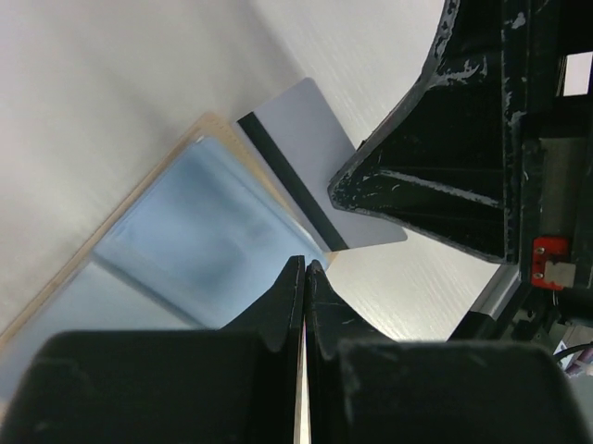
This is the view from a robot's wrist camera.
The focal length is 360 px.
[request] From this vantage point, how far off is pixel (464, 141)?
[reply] Roughly 11cm.
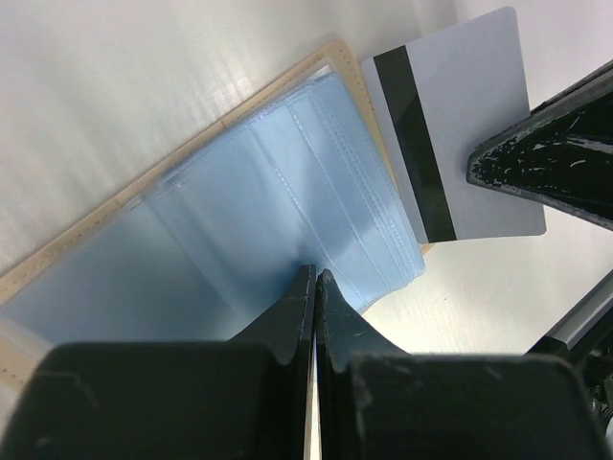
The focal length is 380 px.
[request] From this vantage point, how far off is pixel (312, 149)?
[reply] Roughly 14cm.
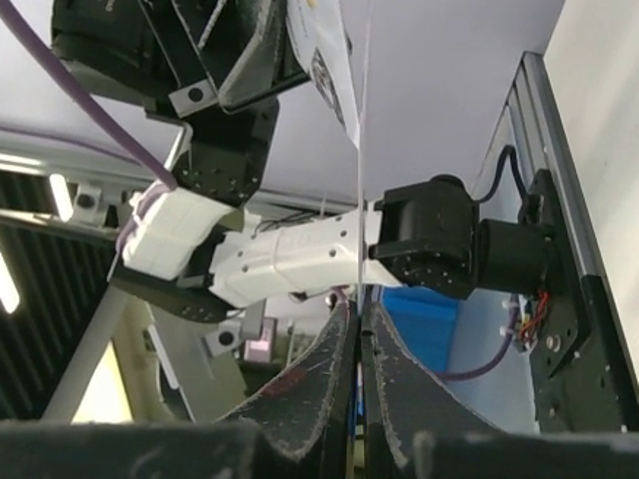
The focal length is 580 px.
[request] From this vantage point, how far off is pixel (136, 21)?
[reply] Roughly 31cm.
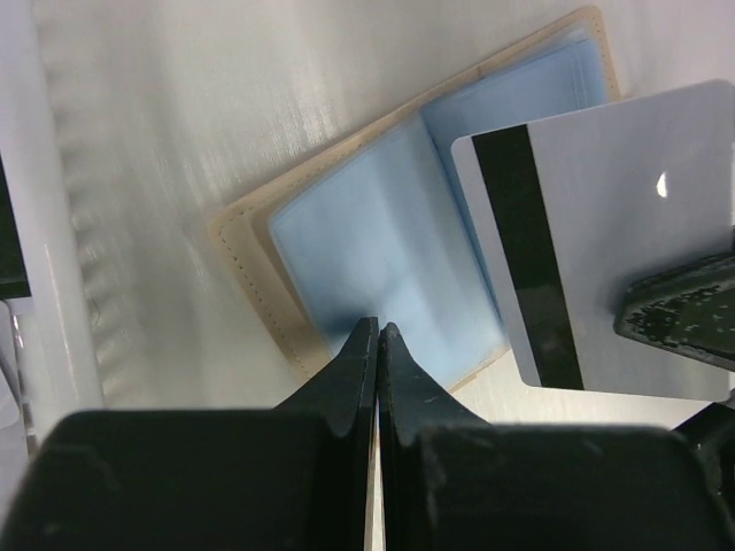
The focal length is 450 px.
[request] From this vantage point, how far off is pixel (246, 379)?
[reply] Roughly 14cm.
